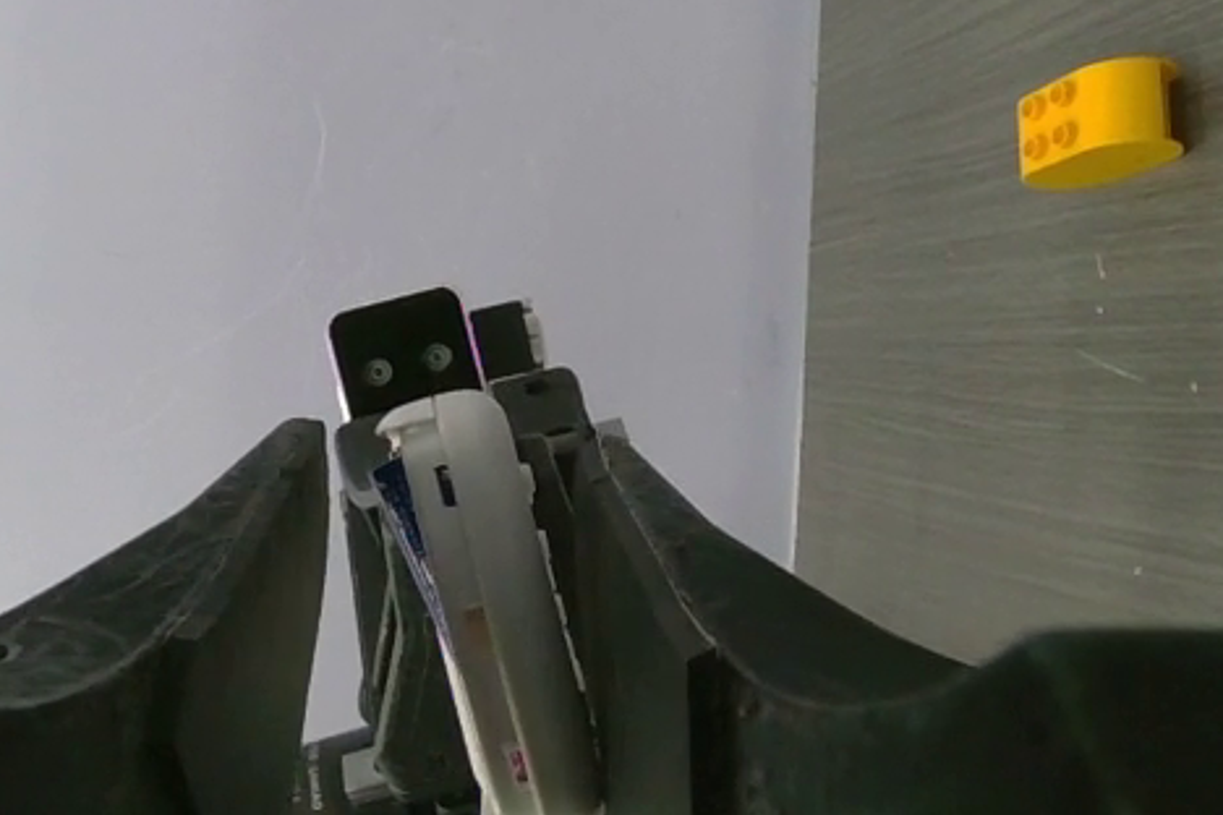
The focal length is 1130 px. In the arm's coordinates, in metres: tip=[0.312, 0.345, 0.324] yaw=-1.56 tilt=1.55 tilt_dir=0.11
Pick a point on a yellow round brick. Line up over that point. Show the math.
Yellow round brick: at (1098, 121)
Spot straight below the gripper: right of the image
Gap right in the image ≈ -0.118 m
Gap up in the image ≈ 0.219 m
Image right, in the arm's axes = (cos(yaw), sin(yaw)) = (cos(-1.56), sin(-1.56)) = (0.011, -1.000)
Image up, in the arm's axes = (-sin(yaw), cos(yaw)) = (1.000, 0.011)
Move = gap right × image right + gap up × image up = -0.118 × (0.011, -1.000) + 0.219 × (1.000, 0.011) = (0.218, 0.120) m
Target = tip + move = (0.312, 0.345) + (0.218, 0.120) = (0.530, 0.465) m
Distance to move = √(0.218² + 0.120²) = 0.249 m
Already lined up (within 0.02 m)? 0.249 ≥ 0.02, so no
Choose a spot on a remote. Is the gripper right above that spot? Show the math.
Remote: at (500, 638)
Spot straight below the gripper: right of the image
Gap right in the image ≈ 0.012 m (measured parallel to the ground, though from here the point appears left of the landing spot)
Gap up in the image ≈ -0.028 m
Image right, in the arm's axes = (cos(yaw), sin(yaw)) = (cos(-1.56), sin(-1.56)) = (0.011, -1.000)
Image up, in the arm's axes = (-sin(yaw), cos(yaw)) = (1.000, 0.011)
Move = gap right × image right + gap up × image up = 0.012 × (0.011, -1.000) + (-0.028) × (1.000, 0.011) = (-0.028, -0.012) m
Target = tip + move = (0.312, 0.345) + (-0.028, -0.012) = (0.284, 0.333) m
Distance to move = √((-0.028)² + (-0.012)²) = 0.030 m
Lined up (within 0.02 m)? 0.030 ≥ 0.02, so no
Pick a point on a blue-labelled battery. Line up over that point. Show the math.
Blue-labelled battery: at (403, 505)
Spot straight below the gripper: right of the image
Gap right in the image ≈ 0.011 m (measured parallel to the ground, though from here the point appears left of the landing spot)
Gap up in the image ≈ -0.012 m
Image right, in the arm's axes = (cos(yaw), sin(yaw)) = (cos(-1.56), sin(-1.56)) = (0.011, -1.000)
Image up, in the arm's axes = (-sin(yaw), cos(yaw)) = (1.000, 0.011)
Move = gap right × image right + gap up × image up = 0.011 × (0.011, -1.000) + (-0.012) × (1.000, 0.011) = (-0.012, -0.011) m
Target = tip + move = (0.312, 0.345) + (-0.012, -0.011) = (0.300, 0.334) m
Distance to move = √((-0.012)² + (-0.011)²) = 0.016 m
Already lined up (within 0.02 m)? 0.016 < 0.02, so yes
